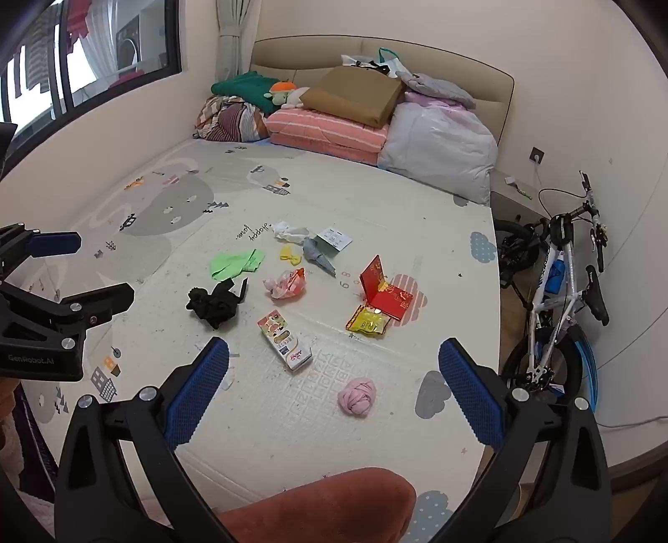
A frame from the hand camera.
| 3D distance between the surface at (485, 360) and the crumpled pink wrapper near (286, 285) (mm) | 488 |
| more remote of the pink rolled sock near (357, 396) and the red box near (386, 293) | red box |
| the surface at (299, 308) depth value (mm) | 571 |
| farther of the flattened milk carton near (285, 346) and the crumpled pink wrapper near (286, 285) | crumpled pink wrapper |
| the yellow snack packet near (368, 320) z distance from camera (mm) | 531 |
